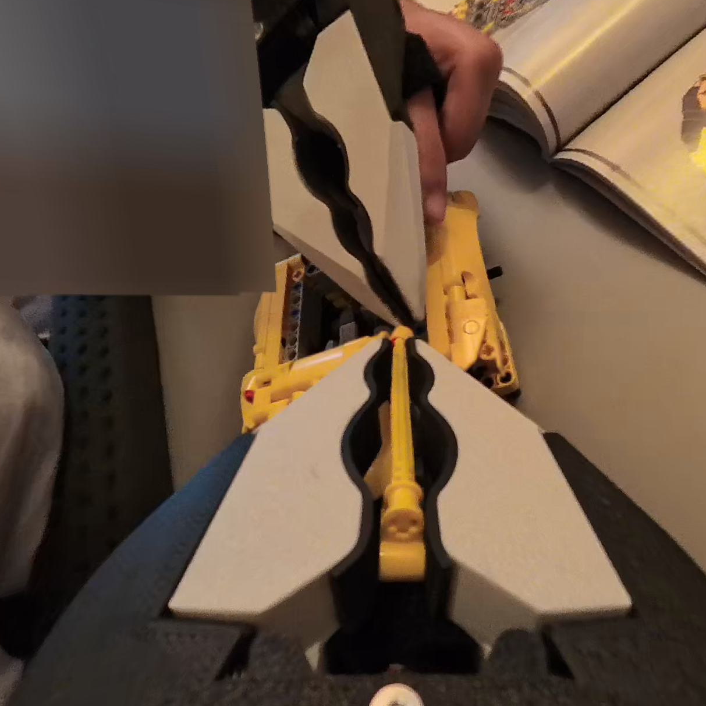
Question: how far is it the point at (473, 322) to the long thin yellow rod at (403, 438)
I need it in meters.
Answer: Best guess: 0.076 m.

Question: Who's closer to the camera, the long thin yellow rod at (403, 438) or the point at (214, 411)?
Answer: The long thin yellow rod at (403, 438), it seems.

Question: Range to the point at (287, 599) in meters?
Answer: 0.064 m.

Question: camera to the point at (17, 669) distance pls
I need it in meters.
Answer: Estimated at 0.254 m.

